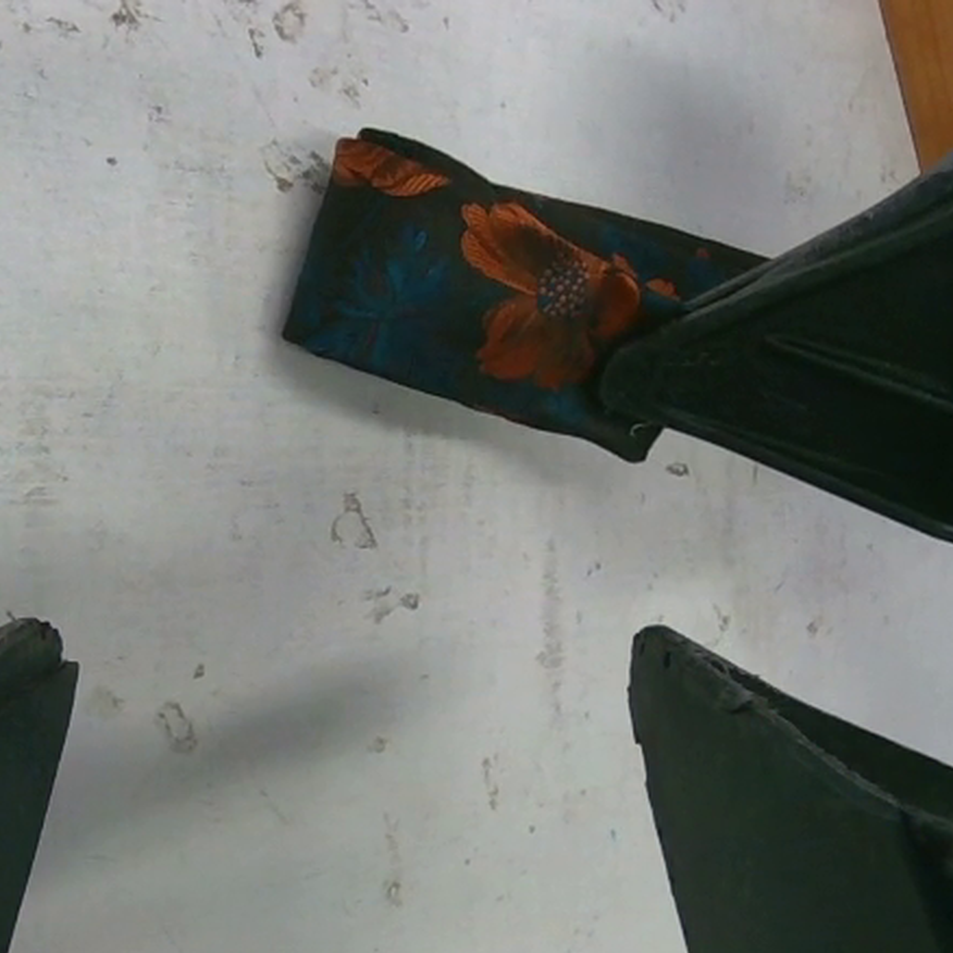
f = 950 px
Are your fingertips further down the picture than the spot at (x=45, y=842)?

no

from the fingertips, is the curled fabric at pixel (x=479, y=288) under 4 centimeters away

no

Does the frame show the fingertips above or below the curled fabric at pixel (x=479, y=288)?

below

